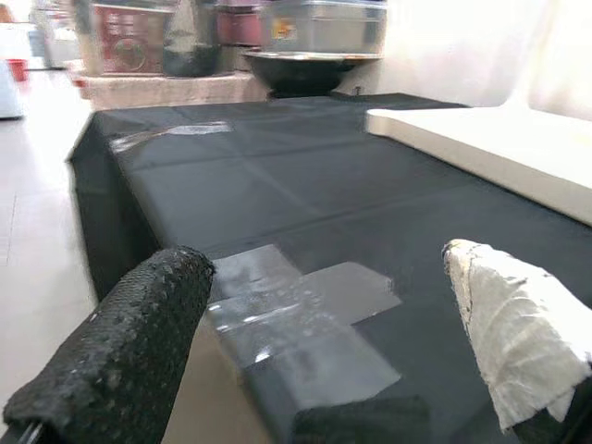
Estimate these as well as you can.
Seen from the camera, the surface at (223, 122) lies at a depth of 60.6cm.
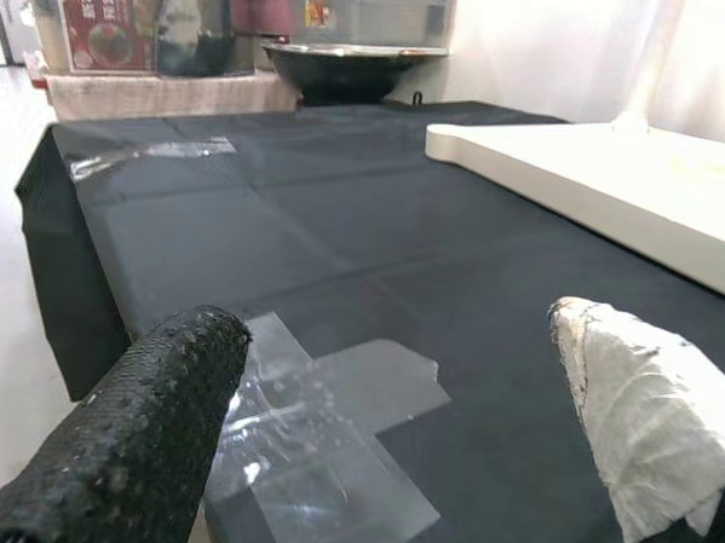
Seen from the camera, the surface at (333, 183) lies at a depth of 48.9cm.
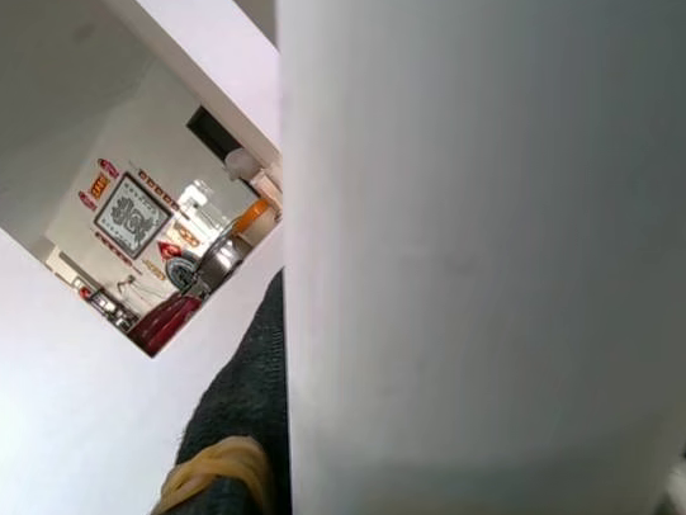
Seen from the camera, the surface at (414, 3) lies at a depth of 4.3cm.
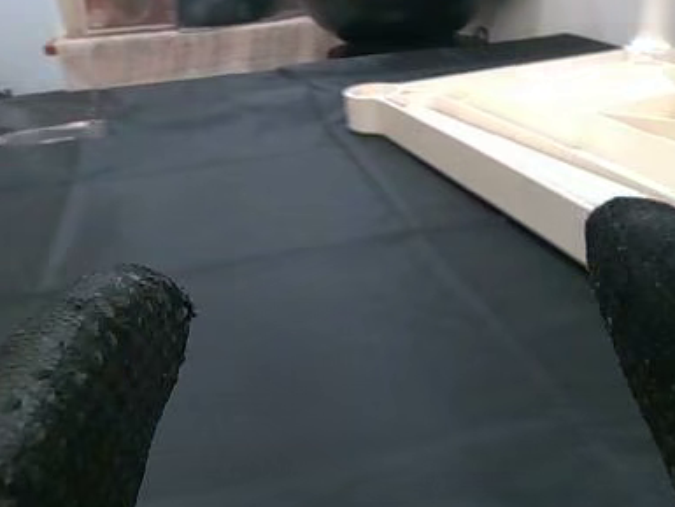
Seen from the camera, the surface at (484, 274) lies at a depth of 37.5cm.
